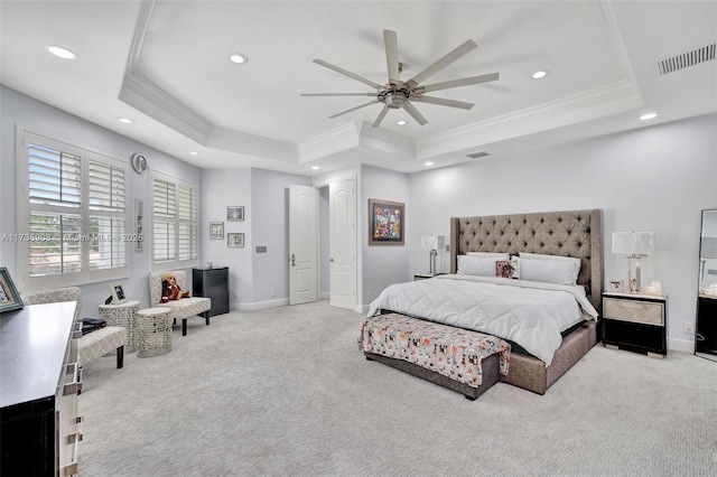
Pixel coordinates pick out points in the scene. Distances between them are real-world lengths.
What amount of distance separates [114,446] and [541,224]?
16.9 feet

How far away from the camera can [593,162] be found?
14.0 ft

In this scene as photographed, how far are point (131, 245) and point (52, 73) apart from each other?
2.30 m

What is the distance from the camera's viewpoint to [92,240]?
3.74m

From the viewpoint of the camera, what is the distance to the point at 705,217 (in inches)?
137

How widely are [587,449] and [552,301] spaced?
1474 millimetres

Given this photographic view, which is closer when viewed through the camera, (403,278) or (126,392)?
(126,392)

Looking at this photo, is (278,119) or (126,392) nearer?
(126,392)

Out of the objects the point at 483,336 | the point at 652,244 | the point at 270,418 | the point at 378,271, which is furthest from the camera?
the point at 378,271

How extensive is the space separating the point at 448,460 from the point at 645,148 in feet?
14.0

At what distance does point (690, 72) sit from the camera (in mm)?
2662

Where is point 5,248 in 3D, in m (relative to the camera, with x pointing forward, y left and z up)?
(2.84, 3.09, -0.08)

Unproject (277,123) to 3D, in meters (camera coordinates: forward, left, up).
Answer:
(4.54, 1.14, 1.60)

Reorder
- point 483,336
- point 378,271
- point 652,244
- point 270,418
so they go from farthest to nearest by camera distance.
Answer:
1. point 378,271
2. point 652,244
3. point 483,336
4. point 270,418

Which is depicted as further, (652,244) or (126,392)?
(652,244)

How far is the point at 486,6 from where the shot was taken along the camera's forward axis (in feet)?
7.38

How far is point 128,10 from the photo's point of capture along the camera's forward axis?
79.0 inches

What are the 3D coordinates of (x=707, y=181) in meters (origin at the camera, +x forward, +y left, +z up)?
(3.52, -3.78, 0.61)

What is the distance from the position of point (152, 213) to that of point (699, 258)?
6.89 m

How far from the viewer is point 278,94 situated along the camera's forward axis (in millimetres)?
3607

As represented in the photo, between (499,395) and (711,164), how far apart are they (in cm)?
348

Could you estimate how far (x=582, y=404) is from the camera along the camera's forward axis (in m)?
2.49

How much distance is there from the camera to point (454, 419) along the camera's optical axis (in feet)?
7.59
